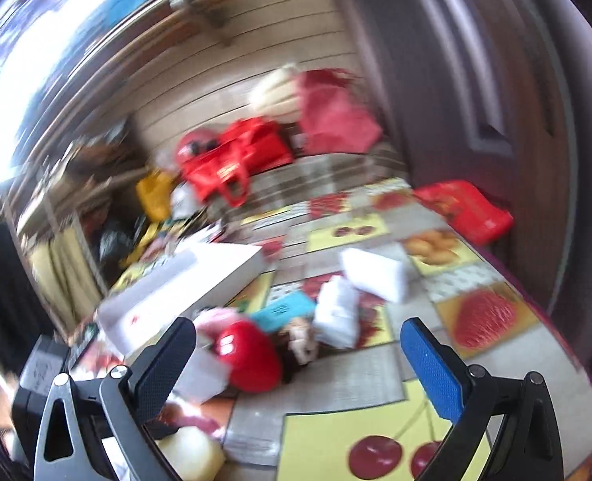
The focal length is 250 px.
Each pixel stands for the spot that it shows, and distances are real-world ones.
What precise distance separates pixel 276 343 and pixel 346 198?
47.8 cm

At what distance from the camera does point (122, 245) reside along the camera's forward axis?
989 mm

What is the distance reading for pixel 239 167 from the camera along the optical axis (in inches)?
31.17

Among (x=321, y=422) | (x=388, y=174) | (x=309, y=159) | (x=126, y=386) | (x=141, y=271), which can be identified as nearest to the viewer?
(x=126, y=386)

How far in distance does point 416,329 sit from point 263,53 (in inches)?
50.56

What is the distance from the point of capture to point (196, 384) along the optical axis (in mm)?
169

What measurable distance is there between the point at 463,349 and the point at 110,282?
4.826 ft

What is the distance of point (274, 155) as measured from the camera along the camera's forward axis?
842 millimetres

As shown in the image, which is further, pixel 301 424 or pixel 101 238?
pixel 101 238

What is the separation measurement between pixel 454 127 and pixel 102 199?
1698 mm

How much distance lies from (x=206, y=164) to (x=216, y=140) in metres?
0.178

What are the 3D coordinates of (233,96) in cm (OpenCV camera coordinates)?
(-30.9, -70.7, 102.8)

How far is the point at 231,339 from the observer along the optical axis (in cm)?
19.0

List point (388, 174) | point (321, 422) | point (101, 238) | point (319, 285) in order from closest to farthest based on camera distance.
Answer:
point (321, 422) → point (319, 285) → point (388, 174) → point (101, 238)

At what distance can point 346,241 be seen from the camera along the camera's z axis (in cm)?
44.8

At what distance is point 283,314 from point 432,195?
2.237 ft

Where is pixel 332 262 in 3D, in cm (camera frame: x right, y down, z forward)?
(5.9, 3.6, 39.7)

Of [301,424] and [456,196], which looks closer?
[301,424]

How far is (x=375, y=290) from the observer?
28.2cm

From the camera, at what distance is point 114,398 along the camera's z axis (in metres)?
0.046

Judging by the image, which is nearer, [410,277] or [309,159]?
[410,277]

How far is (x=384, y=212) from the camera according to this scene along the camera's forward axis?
518 millimetres

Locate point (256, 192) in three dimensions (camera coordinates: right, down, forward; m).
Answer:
(-0.140, -0.174, 0.866)
